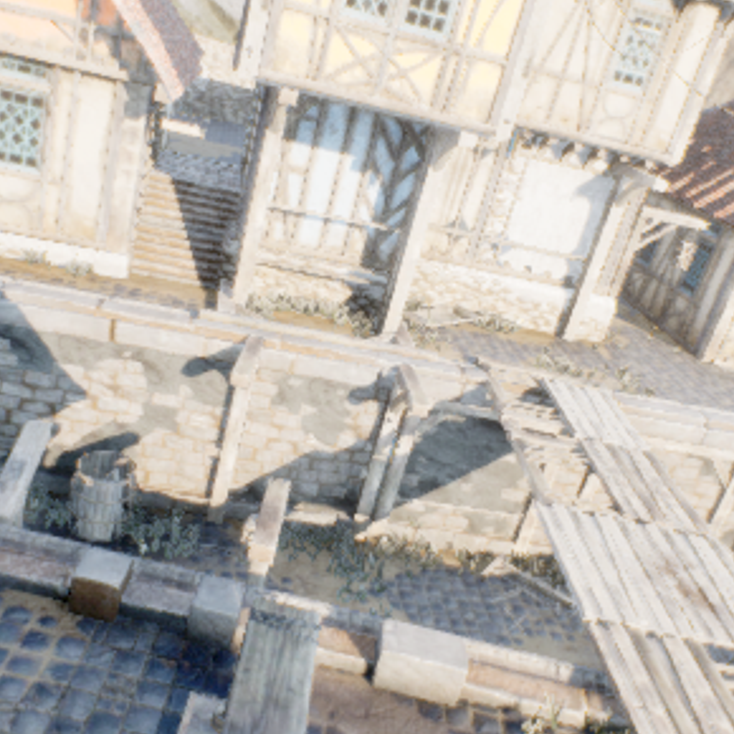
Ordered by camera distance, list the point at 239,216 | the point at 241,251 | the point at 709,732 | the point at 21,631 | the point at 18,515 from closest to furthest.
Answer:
the point at 21,631 → the point at 709,732 → the point at 18,515 → the point at 241,251 → the point at 239,216

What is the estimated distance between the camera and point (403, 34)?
11.2 meters

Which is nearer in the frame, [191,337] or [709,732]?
[709,732]

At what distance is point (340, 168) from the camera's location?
1399 cm

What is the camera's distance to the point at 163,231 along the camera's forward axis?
49.0 feet

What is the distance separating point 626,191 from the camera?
15.8 metres

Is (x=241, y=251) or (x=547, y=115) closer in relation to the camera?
(x=241, y=251)

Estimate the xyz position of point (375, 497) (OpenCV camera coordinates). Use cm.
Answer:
(13, 227, 1448)

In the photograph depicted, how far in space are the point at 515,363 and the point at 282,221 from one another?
503 cm

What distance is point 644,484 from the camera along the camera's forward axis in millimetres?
11353

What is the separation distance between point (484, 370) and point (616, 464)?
3.05 m

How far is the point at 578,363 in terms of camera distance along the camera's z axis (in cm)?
1614

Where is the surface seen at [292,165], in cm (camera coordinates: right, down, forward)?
(-132, -352, 1386)

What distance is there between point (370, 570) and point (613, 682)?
6.79 meters

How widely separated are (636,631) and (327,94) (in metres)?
7.91

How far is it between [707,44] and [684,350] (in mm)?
6891

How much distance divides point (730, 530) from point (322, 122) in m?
10.8

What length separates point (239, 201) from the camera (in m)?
15.7

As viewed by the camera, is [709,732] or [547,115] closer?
[709,732]

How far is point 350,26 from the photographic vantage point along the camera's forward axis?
36.3ft

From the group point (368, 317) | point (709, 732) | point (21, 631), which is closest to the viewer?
point (21, 631)

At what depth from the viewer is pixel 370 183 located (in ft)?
46.6

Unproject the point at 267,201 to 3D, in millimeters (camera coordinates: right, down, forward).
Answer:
(-1650, -2731, 13028)
